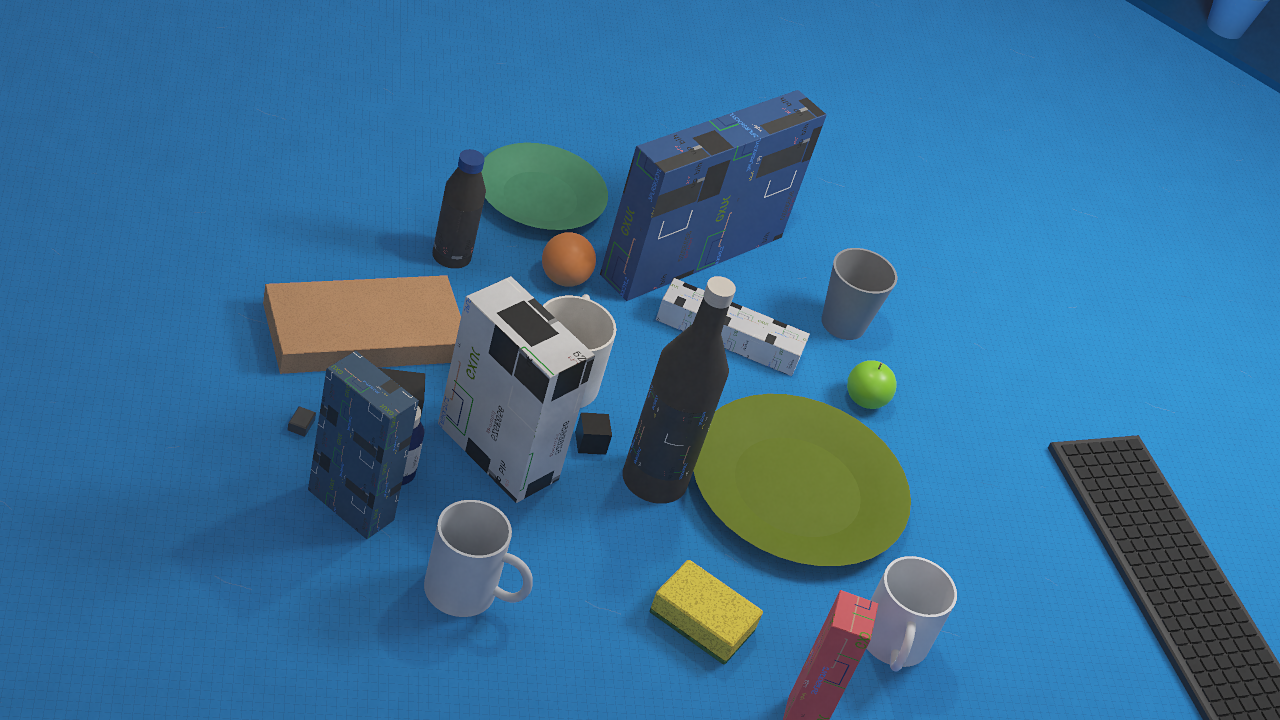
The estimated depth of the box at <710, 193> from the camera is 7 ft.
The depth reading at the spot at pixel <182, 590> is 6 ft.
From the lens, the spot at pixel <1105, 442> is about 8 ft away.
